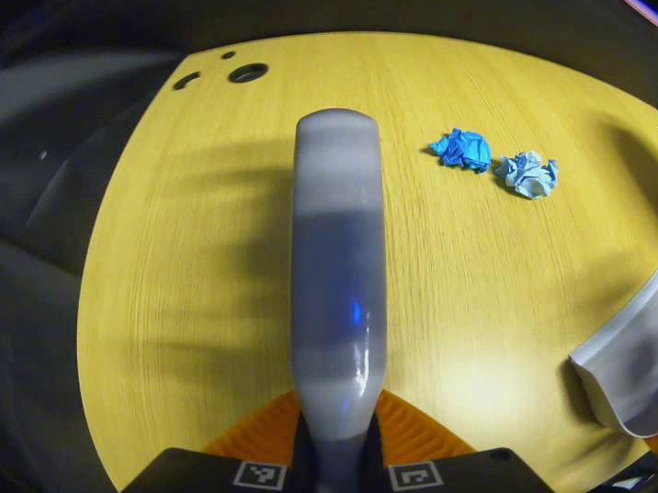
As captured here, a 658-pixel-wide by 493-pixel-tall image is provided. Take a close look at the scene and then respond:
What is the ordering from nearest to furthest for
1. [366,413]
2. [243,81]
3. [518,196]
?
[366,413] < [518,196] < [243,81]

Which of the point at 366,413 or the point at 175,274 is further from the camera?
the point at 175,274

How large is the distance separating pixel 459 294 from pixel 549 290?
0.08 m

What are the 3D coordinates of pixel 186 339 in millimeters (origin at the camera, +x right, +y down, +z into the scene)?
(-101, 73, 181)

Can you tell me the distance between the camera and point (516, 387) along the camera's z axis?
6.12 inches

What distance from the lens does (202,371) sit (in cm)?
17.2

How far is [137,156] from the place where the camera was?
0.26 metres

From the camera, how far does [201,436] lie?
5.97 inches

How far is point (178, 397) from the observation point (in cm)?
16.2

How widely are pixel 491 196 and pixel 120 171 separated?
1.207ft

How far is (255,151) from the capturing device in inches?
9.59

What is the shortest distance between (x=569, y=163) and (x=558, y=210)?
8.8cm

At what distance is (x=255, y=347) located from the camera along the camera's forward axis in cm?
17.7

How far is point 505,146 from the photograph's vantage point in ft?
0.77

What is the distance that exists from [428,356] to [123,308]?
0.23 m

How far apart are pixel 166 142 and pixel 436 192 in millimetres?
274

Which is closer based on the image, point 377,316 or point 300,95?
point 377,316

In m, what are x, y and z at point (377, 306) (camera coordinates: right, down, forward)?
(0.019, 0.026, 0.110)

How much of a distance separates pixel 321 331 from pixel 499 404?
0.522ft

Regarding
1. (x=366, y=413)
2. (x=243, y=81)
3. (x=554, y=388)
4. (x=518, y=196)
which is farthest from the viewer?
(x=243, y=81)

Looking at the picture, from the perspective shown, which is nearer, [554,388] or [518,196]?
[554,388]

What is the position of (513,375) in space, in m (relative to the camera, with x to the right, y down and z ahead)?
(0.131, 0.102, 0.160)

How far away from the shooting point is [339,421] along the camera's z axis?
93 mm
